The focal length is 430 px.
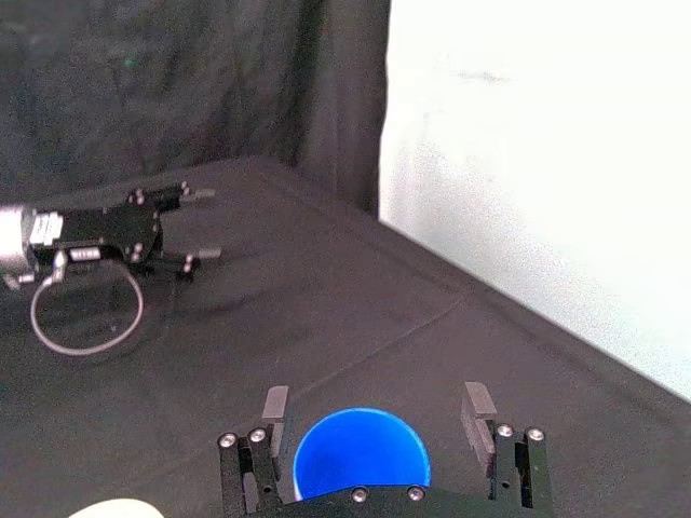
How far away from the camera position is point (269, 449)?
0.491ft

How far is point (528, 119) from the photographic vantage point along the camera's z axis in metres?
0.659

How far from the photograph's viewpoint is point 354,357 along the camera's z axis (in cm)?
38.6

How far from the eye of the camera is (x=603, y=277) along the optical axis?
2.093 feet

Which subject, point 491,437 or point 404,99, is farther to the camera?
point 404,99

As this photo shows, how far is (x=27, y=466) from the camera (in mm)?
299

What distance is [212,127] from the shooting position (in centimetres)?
78.3

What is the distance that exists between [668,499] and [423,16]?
0.778 meters

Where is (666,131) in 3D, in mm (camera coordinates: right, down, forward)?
(386, -164, 512)

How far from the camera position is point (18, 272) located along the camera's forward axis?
347mm

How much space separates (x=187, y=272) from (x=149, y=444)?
0.135 m

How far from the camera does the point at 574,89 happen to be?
0.587 m

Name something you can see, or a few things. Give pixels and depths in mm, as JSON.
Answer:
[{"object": "blue cup", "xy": [362, 453], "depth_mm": 243}]

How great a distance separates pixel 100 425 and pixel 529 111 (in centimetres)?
67.8

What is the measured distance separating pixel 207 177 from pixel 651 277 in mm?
716

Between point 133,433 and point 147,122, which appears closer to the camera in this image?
point 133,433

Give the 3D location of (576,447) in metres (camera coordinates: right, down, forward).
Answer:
(0.164, 0.132, 0.306)

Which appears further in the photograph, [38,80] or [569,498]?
[38,80]
